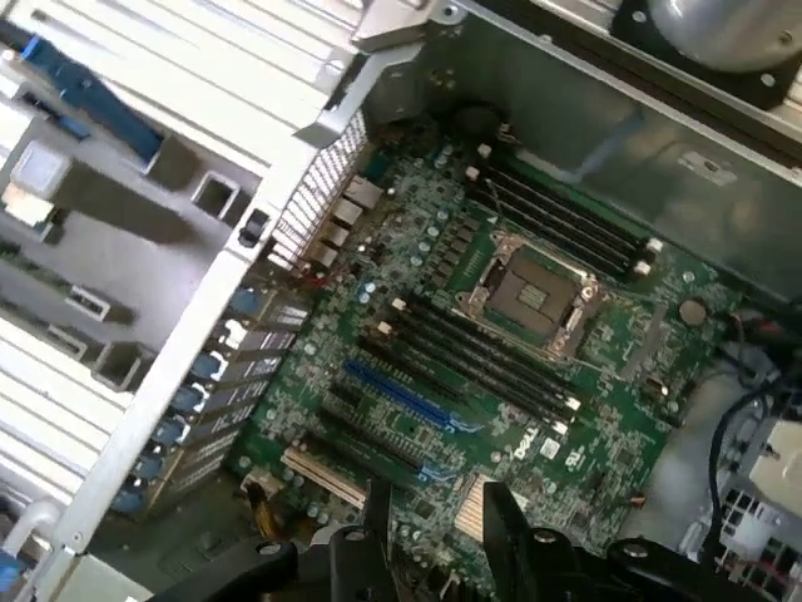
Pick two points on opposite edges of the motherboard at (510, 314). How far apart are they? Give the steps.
True span ≈ 30.6 cm
Edge pixels: (403, 548), (569, 188)
Span in pixels = √((569 - 403)² + (548 - 188)²) = 396 px
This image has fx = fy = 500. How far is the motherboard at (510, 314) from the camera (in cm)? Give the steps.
Distance = focal length × true span / span in pixels = 500 × 30.6 / 396 = 38.6 cm
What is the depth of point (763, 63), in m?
0.401
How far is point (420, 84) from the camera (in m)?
0.306
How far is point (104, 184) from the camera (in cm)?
31.5
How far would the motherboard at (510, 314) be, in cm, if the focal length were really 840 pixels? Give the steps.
Distance = focal length × true span / span in pixels = 840 × 30.6 / 396 = 64.9 cm
